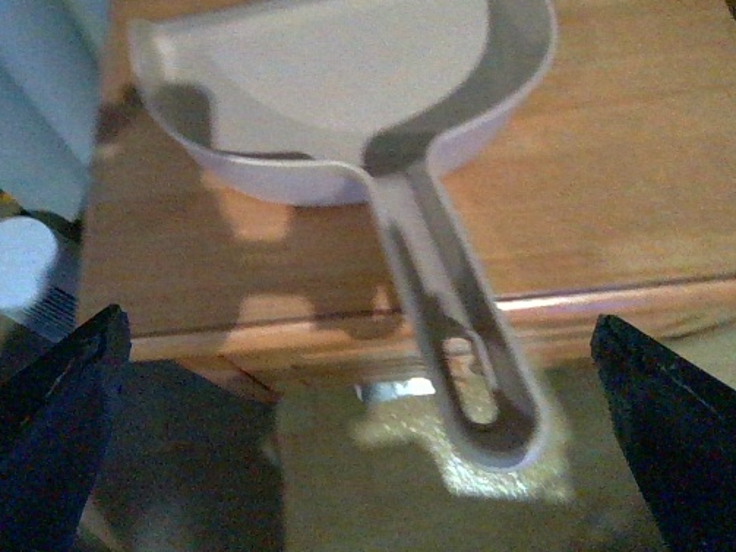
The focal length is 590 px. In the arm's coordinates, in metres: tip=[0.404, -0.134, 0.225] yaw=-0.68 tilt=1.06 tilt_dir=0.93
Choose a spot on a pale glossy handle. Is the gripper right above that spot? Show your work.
Pale glossy handle: pixel (447, 302)
Where the gripper would land: (339, 520)
Error right in the image ≈ 0.043 m
Error up in the image ≈ 0.059 m
Image right, in the arm's axes = (cos(yaw), sin(yaw)) = (cos(-0.68), sin(-0.68)) = (0.778, -0.629)
Image up, in the arm's axes = (-sin(yaw), cos(yaw)) = (0.629, 0.778)
Move = error right · image right + error up · image up = 0.043 · (0.778, -0.629) + 0.059 · (0.629, 0.778) = (0.071, 0.019) m
New position = tip + move = (0.404, -0.134) + (0.071, 0.019) = (0.475, -0.115) m
Distance to move = √(0.071² + 0.019²) = 0.073 m
Lined up (within 0.02 m)? 0.073 ≥ 0.02, so no
